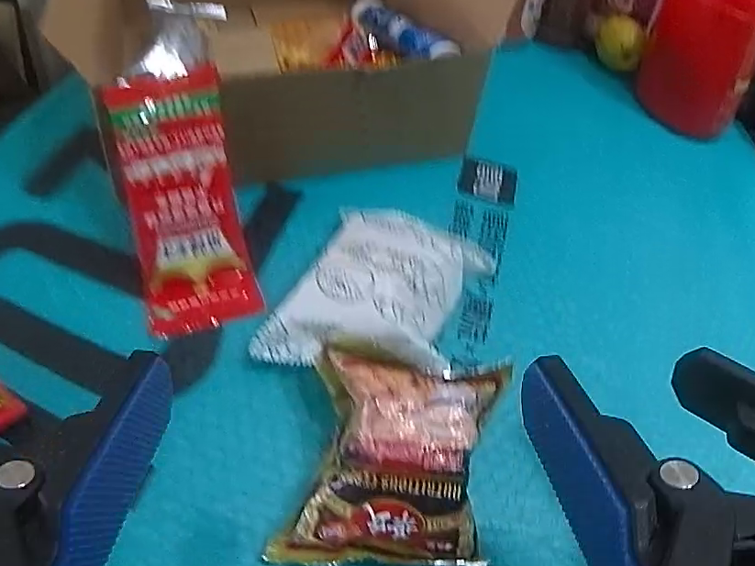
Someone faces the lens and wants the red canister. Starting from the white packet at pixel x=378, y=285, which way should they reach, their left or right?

Left

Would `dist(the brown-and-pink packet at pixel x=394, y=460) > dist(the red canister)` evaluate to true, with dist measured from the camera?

No

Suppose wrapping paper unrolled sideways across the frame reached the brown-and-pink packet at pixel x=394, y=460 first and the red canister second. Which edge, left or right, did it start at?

Left

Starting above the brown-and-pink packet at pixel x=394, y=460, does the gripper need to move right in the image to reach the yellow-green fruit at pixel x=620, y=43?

Yes

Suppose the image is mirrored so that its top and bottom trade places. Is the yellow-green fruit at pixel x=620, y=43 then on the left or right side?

Right

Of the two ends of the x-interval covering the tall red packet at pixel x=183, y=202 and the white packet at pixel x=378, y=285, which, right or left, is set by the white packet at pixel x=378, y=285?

Right

